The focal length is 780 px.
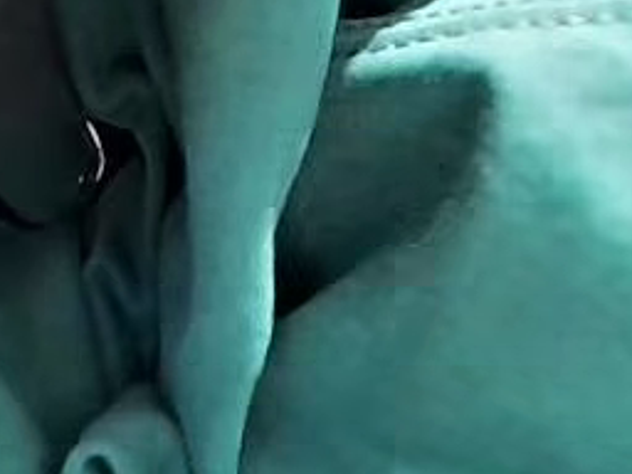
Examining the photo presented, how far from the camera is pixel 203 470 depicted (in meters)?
0.077

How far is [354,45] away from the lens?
82 millimetres

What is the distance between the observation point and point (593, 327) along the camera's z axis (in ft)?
0.243

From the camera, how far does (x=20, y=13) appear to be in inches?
2.89

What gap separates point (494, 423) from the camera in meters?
0.074

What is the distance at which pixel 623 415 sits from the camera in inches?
2.85
